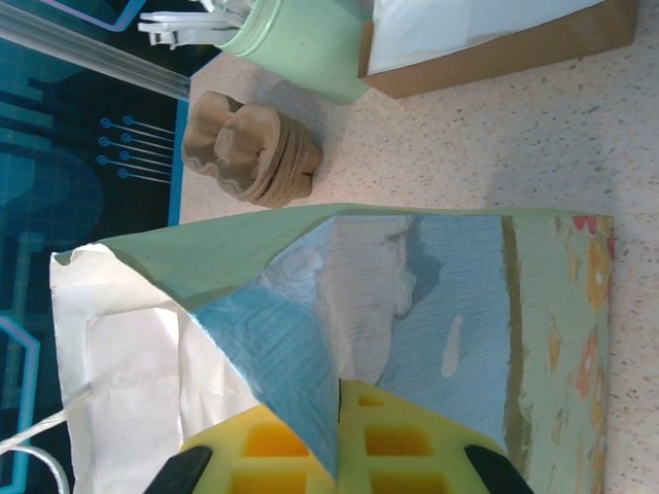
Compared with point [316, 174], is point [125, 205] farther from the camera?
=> yes
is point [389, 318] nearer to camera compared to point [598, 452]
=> yes
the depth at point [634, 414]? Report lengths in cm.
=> Point [634, 414] sits about 25.1 cm away.
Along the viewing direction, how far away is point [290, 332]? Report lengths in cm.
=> The depth is 7.2 cm.
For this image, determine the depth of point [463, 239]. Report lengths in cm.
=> It's roughly 14.0 cm from the lens.
